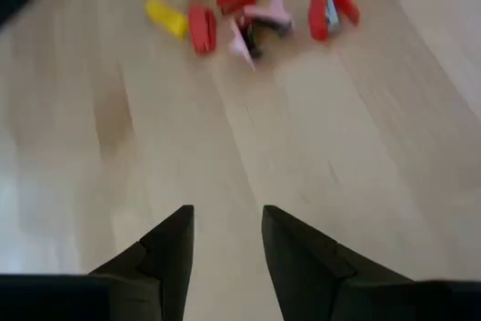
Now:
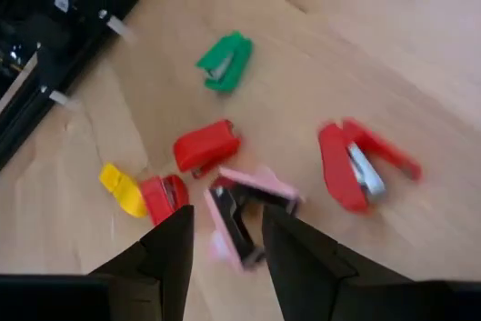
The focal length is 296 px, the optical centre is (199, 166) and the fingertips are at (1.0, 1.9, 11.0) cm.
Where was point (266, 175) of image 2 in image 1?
[276, 6]
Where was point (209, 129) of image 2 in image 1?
out of view
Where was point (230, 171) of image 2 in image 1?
[252, 8]
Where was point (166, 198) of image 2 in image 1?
[203, 26]
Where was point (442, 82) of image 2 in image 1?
out of view
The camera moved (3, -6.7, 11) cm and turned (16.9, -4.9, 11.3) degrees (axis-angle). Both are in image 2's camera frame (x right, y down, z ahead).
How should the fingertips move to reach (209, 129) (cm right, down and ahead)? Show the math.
Match in image 1: out of view, so can't triangulate
Estimated depth ≈ 17.1 cm
Right of the camera = (x - centre x) * depth / focal length = (209 - 199) * 17.1 / 296 = 0.6 cm
Down from the camera = (y - centre y) * depth / focal length = (129 - 166) * 17.1 / 296 = -2.1 cm
From the fingertips = (right, down, depth) - fingertips = (0.6, -2.1, 17.1) - (1.0, 1.9, 11.0) = (-0.4, -4.0, 6.1) cm
If I closed now, would that point be between the fingertips? no
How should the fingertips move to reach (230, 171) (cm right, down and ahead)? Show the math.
Match in image 1: (252, 8)
Lens distortion: small
Corrected for the turn = (252, 8) rotated by (-16.9, 4.9, -11.3) degrees = (250, 97)
Parallax in y = 97 - 171 = -74 px
Pixels from centre = 97 - 166 = -69 px
Depth = (focal length * move down - pixels from centre * move ahead) / parallax = (296 * (-6.7) - (-69) * 11) / (-74) = (-1983.2 - (-759)) / (-74) = -1224.2 / (-74) = 16.5 cm
Right of the camera = (x - centre x) * depth / focal length = (230 - 199) * 16.5 / 296 = 1.7 cm
Down from the camera = (y - centre y) * depth / focal length = (171 - 166) * 16.5 / 296 = 0.3 cm
From the fingertips = (right, down, depth) - fingertips = (1.7, 0.3, 16.5) - (1.0, 1.9, 11.0) = (0.7, -1.6, 5.5) cm
If I closed now, would that point be between the fingertips? no
